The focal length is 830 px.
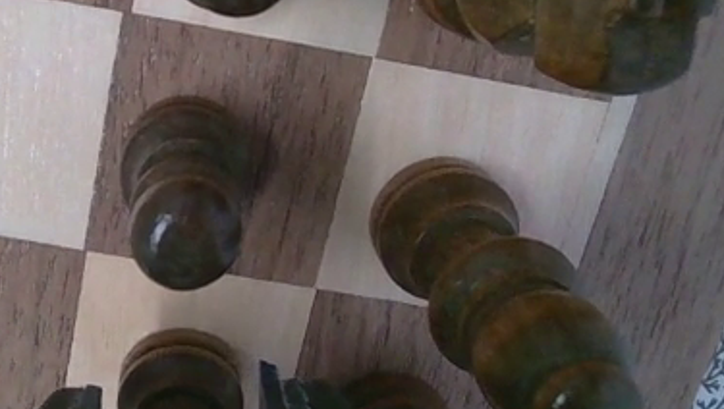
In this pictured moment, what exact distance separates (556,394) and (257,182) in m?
0.04

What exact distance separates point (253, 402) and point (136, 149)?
0.04 metres

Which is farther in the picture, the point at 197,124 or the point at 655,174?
the point at 655,174

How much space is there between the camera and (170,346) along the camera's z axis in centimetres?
10.5

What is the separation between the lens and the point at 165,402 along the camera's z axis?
9.5 centimetres

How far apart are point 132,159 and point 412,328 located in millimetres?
45

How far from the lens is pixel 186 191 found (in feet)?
0.25

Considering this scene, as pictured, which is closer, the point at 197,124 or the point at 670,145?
the point at 197,124

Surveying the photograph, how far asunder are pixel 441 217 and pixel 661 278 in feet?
0.12

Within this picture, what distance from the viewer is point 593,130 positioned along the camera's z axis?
0.11 metres

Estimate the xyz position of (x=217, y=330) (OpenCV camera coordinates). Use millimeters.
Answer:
(-19, 17, 109)

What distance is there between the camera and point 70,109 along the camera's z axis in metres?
0.09

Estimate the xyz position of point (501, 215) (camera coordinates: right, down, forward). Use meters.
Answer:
(0.015, 0.001, 0.098)

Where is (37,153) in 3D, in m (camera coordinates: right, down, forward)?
(-0.039, -0.006, 0.095)

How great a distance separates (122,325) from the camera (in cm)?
10.6

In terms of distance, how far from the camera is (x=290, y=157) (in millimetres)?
102

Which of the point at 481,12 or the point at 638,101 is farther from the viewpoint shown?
the point at 638,101

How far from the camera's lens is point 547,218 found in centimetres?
11.3

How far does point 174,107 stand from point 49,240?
0.03 m

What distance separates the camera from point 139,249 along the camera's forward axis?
7.5 cm

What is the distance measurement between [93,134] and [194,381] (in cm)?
3.2
